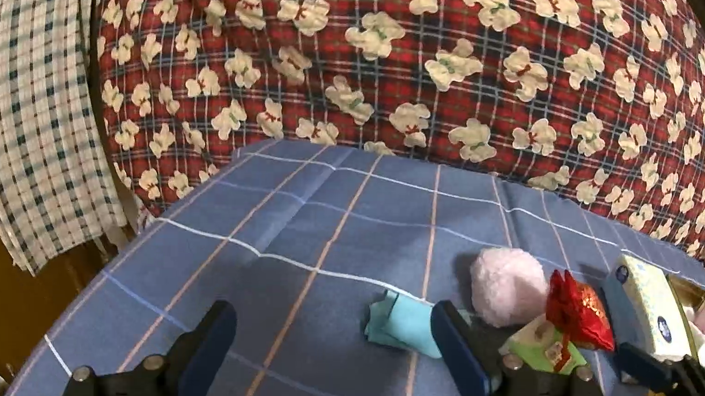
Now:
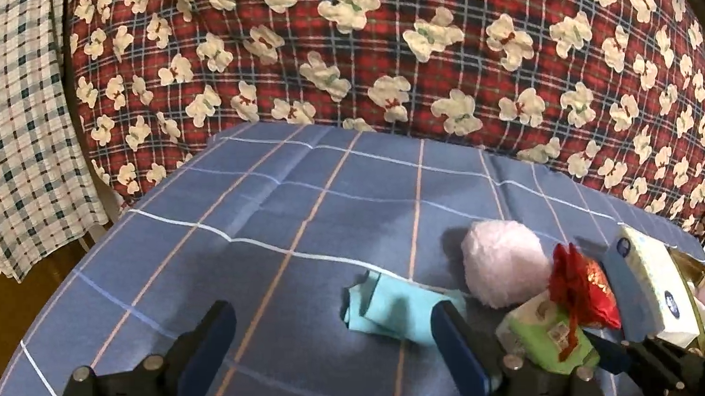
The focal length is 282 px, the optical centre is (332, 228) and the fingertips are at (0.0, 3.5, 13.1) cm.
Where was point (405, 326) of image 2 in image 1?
[417, 340]
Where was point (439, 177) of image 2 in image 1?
[454, 203]
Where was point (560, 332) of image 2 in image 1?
[556, 351]
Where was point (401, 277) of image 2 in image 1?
[415, 297]
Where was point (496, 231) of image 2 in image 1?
[503, 257]
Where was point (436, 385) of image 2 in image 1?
[442, 392]
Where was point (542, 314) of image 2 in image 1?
[539, 335]
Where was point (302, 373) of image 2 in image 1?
[321, 377]
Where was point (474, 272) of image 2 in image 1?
[480, 295]
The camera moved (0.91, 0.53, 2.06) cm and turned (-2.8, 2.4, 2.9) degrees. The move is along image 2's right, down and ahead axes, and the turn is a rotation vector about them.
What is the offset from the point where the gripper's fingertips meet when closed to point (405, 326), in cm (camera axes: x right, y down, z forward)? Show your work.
Match in image 1: (417, 340)
Lens distortion: small
Corrected for the turn = (417, 340) rotated by (2.8, -2.4, -2.9) degrees = (408, 319)
Parallax in y = 319 - 326 = -7 px, too small to triangulate
Depth by eye: about 14.0 cm
Right of the camera: about 3.9 cm
Down from the camera: about 5.2 cm
Offset = (right, down, depth) - fingertips = (3.9, 5.2, 14.0) - (0.0, 3.5, 13.1) = (3.9, 1.7, 0.9) cm
Would closing now pinch that exact spot? no
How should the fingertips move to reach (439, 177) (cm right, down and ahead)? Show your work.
Match in image 1: (454, 203)
Lens distortion: small
Corrected for the turn = (454, 203) rotated by (2.8, -2.4, -2.9) degrees = (439, 184)
Parallax in y = 184 - 177 = 7 px, too small to triangulate
Depth by eye: about 29.9 cm
Right of the camera: about 12.2 cm
Down from the camera: about -5.8 cm
Offset = (right, down, depth) - fingertips = (12.2, -5.8, 29.9) - (0.0, 3.5, 13.1) = (12.2, -9.3, 16.8) cm
Would closing now pinch that exact spot? no
